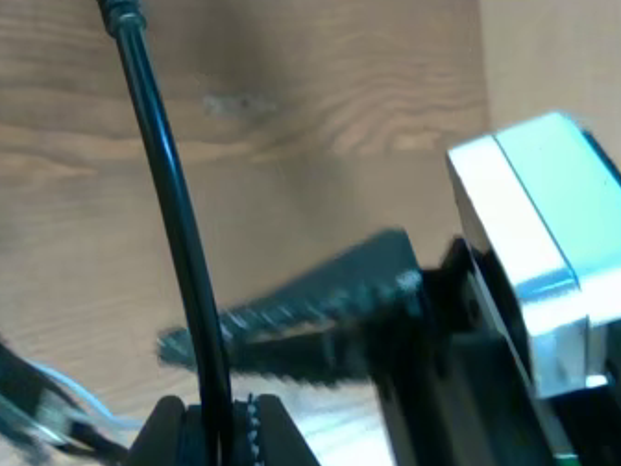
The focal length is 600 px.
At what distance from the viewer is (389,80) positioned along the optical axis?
2.105 feet

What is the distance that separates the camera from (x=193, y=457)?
0.250 feet

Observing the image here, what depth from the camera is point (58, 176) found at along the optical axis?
13.15 inches

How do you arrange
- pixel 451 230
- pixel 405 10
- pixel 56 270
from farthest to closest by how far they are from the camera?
pixel 451 230 → pixel 405 10 → pixel 56 270

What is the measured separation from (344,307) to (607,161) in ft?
0.277

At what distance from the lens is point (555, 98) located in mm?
806

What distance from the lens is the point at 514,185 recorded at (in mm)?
111

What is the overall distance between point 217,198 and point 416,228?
30.7 cm

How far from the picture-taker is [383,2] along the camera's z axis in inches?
25.09

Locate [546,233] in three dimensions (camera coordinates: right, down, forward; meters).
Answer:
(0.038, 0.000, 0.105)

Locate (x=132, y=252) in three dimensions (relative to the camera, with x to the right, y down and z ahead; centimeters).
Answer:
(-11.5, 1.3, 37.6)

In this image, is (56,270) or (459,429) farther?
(56,270)

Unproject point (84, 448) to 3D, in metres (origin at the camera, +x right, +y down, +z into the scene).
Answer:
(-0.130, 0.124, 0.332)

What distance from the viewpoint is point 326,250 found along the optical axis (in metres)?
0.548

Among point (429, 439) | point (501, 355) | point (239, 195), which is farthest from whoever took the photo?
point (239, 195)

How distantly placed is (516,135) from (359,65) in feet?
1.647

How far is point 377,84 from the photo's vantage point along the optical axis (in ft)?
2.049

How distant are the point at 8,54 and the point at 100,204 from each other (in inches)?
4.01

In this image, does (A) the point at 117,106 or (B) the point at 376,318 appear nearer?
(B) the point at 376,318

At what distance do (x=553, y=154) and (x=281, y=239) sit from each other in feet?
1.285

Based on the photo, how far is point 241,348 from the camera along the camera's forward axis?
0.578 feet

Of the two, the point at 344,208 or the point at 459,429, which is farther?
the point at 344,208

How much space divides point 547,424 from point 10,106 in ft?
0.973
